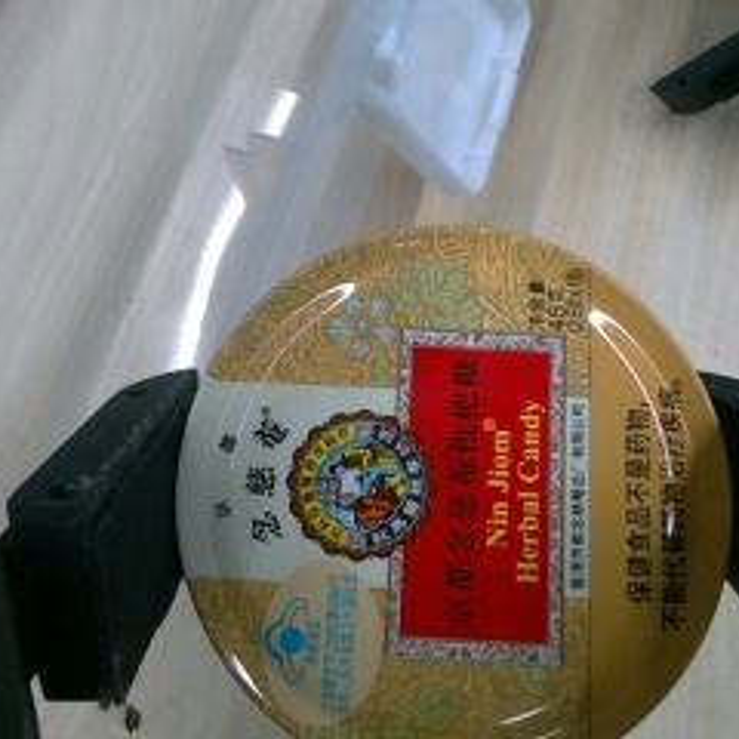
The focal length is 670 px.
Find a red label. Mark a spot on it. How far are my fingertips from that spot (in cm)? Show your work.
Where the fingertips would meet: at (442, 408), depth ≈ 11.2 cm
Red label: at (475, 586), depth ≈ 7.9 cm
Forward = object depth - fingertip depth = 7.9 - 11.2 = -3.3 cm
Right of the fingertips ≈ 0.1 cm
Down from the fingertips ≈ 1.9 cm
Total distance = sqrt(forward^2 + right^2 + down^2) = sqrt((-3.3)^2 + 0.1^2 + 1.9^2) = 3.8 cm
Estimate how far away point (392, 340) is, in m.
0.083
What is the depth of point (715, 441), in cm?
8.1
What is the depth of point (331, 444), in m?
0.082
